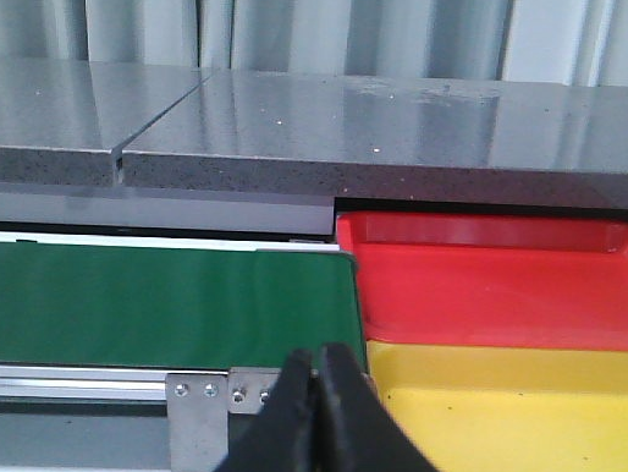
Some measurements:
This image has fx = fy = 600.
**Question:** hey which is further back, the surface at (x=167, y=70) or the surface at (x=304, y=461)
**Answer:** the surface at (x=167, y=70)

**Question:** distance from the surface at (x=262, y=418) to the surface at (x=59, y=47)?
**Answer:** about 1.303 metres

**Question:** What depth would a depth sensor at the camera report for the surface at (x=467, y=438)?
**Answer:** about 0.381 metres

**Question:** Depth of the surface at (x=376, y=197) from the viewer?
**Answer:** about 0.620 metres

**Question:** What distance is the surface at (x=262, y=418) from the camera at?
**Answer:** about 0.087 metres

**Question:** Is the surface at (x=59, y=47) at a shallower depth than the surface at (x=226, y=273)?
**Answer:** no

**Question:** how far the surface at (x=376, y=197) from the surface at (x=467, y=438)
**Answer:** about 0.294 metres

